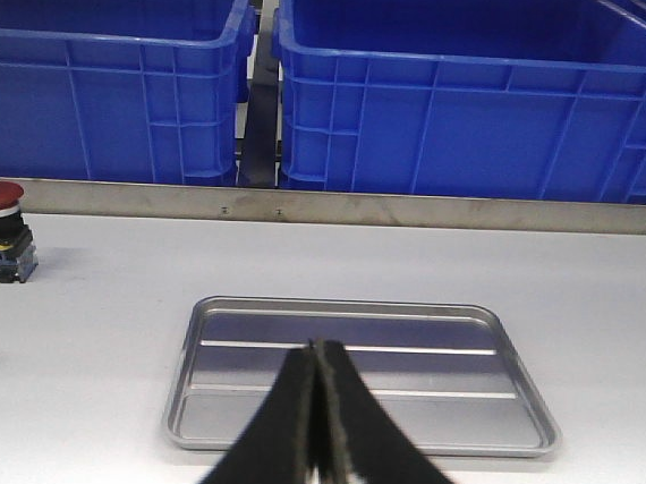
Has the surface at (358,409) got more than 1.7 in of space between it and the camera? yes
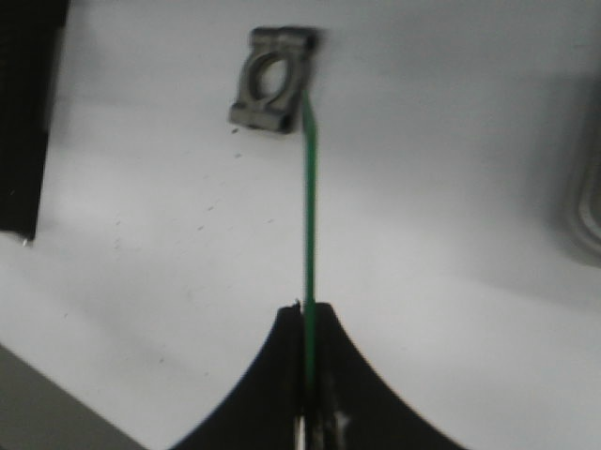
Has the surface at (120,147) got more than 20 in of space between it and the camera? no
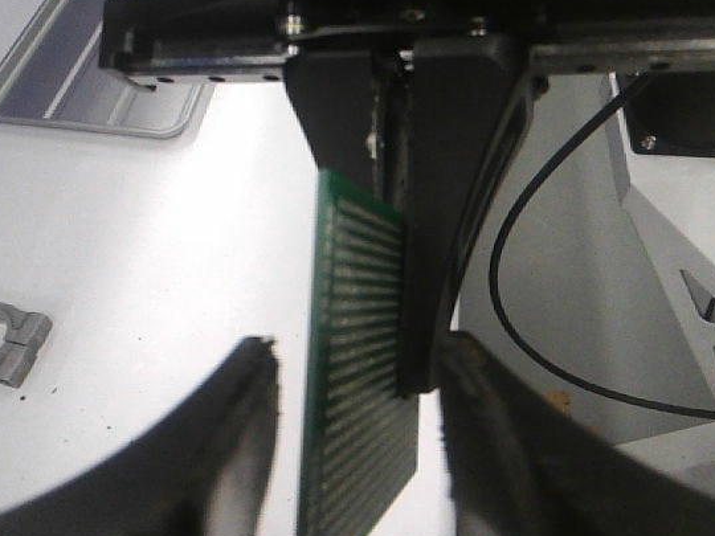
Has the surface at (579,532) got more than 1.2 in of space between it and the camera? yes
